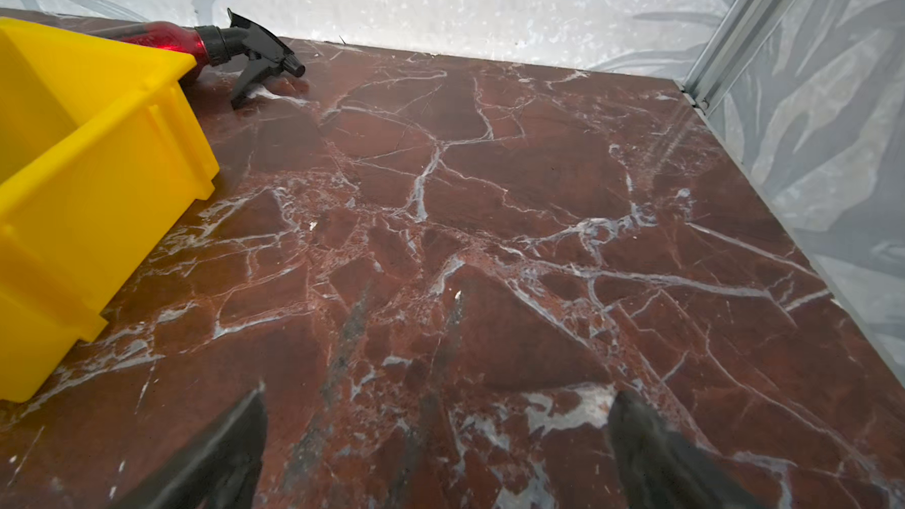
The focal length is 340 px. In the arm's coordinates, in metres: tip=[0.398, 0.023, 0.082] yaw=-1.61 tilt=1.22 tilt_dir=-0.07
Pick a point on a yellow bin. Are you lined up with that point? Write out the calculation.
Yellow bin: pixel (88, 161)
Going straight down, the gripper lands at: (417, 460)
Offset right in the image: about -0.147 m
Offset up in the image: about 0.088 m
Image right, in the arm's axes = (cos(yaw), sin(yaw)) = (cos(-1.61), sin(-1.61)) = (-0.039, -0.999)
Image up, in the arm's axes = (-sin(yaw), cos(yaw)) = (0.999, -0.039)
Move = offset right * image right + offset up * image up = -0.147 * (-0.039, -0.999) + 0.088 * (0.999, -0.039) = (0.094, 0.143) m
New position = tip + move = (0.398, 0.023) + (0.094, 0.143) = (0.492, 0.166) m
Length of the move = sqrt(0.094^2 + 0.143^2) = 0.171 m
Lined up (within 0.02 m)? 0.171 >= 0.02, so no
